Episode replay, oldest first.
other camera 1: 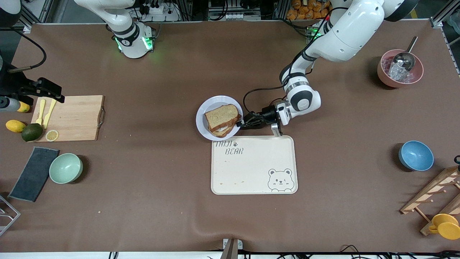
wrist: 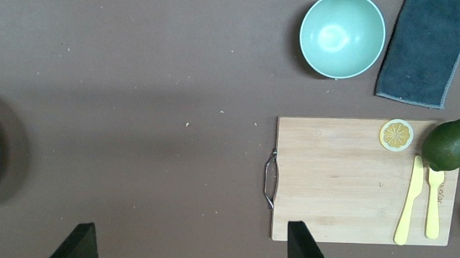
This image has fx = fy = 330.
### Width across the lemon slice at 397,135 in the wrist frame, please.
6.0 cm.

